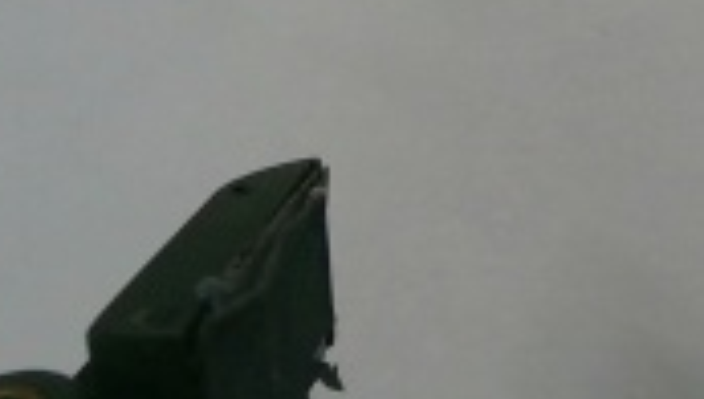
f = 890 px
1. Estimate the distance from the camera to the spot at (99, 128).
179 mm
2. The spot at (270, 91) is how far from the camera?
176 mm
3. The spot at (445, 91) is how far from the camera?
168 mm
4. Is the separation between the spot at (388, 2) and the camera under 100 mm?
nope
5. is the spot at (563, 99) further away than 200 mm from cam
nope
